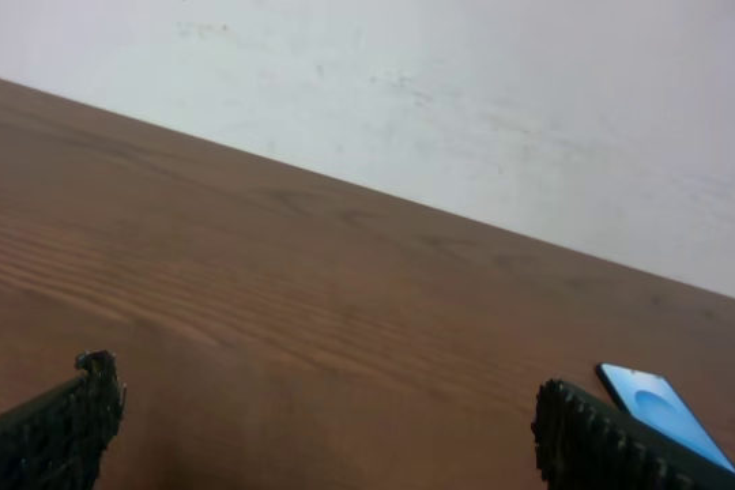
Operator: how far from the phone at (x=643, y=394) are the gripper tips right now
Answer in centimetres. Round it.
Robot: 43
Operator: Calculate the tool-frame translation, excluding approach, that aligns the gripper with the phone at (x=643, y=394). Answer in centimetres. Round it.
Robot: 29 right, 23 down
